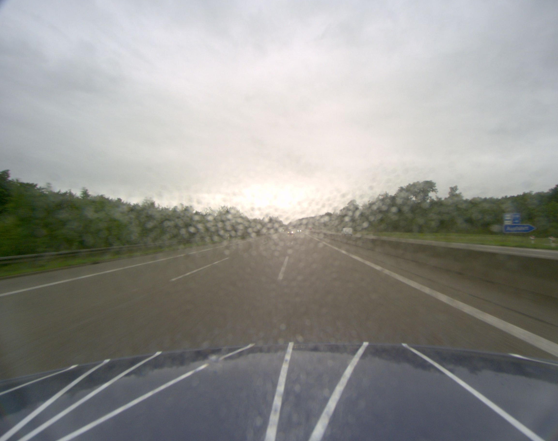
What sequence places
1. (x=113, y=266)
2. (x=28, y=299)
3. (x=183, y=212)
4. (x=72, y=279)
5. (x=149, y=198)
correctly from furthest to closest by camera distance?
(x=183, y=212), (x=149, y=198), (x=113, y=266), (x=72, y=279), (x=28, y=299)

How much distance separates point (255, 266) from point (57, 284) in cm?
699

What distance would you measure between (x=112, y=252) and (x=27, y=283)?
7800 mm

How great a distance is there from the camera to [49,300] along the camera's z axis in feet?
20.0

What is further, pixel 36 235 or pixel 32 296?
pixel 36 235

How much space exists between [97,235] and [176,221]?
12080mm

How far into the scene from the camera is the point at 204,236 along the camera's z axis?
37184 mm

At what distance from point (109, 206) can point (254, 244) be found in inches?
565

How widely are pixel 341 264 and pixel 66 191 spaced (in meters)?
78.4

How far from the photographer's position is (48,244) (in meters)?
14.3

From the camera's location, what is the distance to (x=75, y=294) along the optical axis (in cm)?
667

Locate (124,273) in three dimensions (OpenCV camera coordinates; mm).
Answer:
(-6687, 2321, 9907)

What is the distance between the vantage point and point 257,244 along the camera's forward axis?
27096mm

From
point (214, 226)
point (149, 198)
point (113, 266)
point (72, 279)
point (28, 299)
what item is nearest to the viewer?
point (28, 299)

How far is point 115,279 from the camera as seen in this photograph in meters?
8.56

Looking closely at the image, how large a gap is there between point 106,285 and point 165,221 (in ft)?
77.9

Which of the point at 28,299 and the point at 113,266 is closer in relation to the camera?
the point at 28,299

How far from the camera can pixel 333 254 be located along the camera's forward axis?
13.6 metres

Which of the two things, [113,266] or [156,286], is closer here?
[156,286]

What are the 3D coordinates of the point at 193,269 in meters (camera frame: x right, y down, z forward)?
(-3.82, 2.22, 10.06)

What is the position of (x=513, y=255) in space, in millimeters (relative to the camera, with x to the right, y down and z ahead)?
(15243, 2243, 13330)

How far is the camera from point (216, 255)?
51.2 ft

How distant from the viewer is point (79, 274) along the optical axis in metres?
10.1
